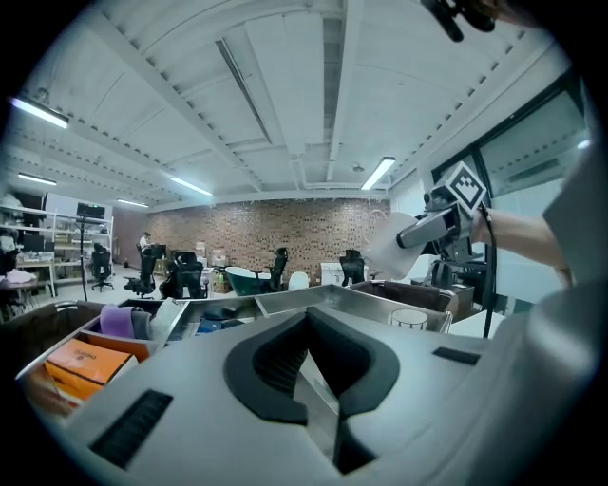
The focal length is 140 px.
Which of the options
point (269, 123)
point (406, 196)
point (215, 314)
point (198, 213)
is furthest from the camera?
point (198, 213)

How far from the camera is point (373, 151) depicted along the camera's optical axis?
7.176ft

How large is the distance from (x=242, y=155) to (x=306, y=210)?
190.6 centimetres

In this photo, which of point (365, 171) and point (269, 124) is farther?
point (365, 171)

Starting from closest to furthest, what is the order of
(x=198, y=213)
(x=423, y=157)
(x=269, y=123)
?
1. (x=269, y=123)
2. (x=423, y=157)
3. (x=198, y=213)

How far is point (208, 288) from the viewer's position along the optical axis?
2.384m

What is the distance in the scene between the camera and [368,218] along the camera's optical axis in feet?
11.362

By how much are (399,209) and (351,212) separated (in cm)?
117.5

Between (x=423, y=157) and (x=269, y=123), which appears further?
(x=423, y=157)

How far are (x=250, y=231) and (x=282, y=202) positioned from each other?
1.117 metres

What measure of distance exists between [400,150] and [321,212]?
2.174 metres

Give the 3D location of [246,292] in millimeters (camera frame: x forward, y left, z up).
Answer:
(2882, 1274, -1111)

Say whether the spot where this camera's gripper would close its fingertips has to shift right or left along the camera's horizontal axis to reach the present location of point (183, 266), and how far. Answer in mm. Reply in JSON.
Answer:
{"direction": "left", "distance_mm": 1673}

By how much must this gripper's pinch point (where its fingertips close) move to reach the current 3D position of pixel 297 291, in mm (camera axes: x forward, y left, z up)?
(417, 37, -138)

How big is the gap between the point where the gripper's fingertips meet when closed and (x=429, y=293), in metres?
0.669

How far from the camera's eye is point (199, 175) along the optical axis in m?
2.729

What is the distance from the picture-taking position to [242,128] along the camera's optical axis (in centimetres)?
165.4

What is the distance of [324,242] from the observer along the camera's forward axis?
349.2 centimetres

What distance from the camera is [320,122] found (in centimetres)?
130.6

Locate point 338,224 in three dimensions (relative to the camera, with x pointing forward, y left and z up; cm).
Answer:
(349.7, -82.5, 42.8)

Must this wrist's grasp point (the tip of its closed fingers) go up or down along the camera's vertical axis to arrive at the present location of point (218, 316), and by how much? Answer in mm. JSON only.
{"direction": "down", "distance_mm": 193}

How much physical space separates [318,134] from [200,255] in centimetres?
405.2

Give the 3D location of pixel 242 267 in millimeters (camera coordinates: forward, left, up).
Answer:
(3544, 1638, -670)

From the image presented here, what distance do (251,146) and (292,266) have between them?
269.8 centimetres

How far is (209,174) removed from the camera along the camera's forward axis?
2.766 metres

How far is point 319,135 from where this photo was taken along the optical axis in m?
1.506

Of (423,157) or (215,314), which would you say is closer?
(215,314)
